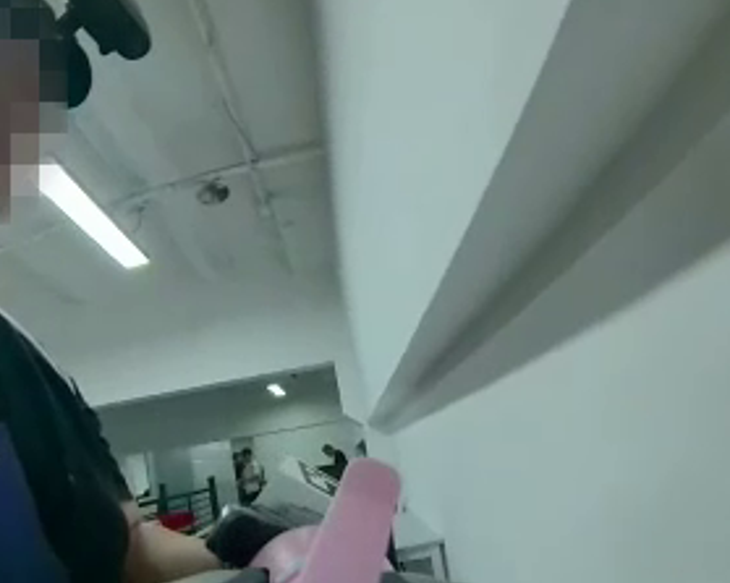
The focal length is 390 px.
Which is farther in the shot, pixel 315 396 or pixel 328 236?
pixel 315 396

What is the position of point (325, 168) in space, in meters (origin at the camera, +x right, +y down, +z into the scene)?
(-0.250, -0.827, 2.663)

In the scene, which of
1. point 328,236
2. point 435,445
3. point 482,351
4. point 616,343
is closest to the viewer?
point 616,343

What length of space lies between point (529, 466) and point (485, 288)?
0.377 metres

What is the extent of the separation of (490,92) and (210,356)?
11.857ft

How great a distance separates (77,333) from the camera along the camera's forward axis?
361.9 centimetres

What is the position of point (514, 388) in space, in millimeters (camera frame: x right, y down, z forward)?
(318, 194, 799)

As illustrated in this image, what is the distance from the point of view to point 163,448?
4.772m

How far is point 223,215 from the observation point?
3103 millimetres

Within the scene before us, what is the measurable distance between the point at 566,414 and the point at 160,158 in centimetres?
271.8

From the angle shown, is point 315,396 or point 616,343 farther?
point 315,396

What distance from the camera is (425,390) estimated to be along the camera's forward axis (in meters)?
1.585

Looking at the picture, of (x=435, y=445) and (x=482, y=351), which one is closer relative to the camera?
(x=482, y=351)

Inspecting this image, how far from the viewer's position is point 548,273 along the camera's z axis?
63.5cm

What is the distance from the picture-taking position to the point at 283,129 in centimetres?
230.8

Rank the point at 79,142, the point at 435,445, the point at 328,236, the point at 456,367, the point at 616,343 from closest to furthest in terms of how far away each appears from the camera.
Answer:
1. the point at 616,343
2. the point at 456,367
3. the point at 435,445
4. the point at 79,142
5. the point at 328,236

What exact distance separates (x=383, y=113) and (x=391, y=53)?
0.164 meters

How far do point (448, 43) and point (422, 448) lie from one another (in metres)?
1.732

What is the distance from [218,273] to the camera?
3770mm

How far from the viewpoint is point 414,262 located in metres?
0.835

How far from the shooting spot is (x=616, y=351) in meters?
0.485

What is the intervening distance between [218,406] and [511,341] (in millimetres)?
5051

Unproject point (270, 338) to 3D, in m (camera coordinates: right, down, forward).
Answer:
(-0.879, 0.425, 3.607)
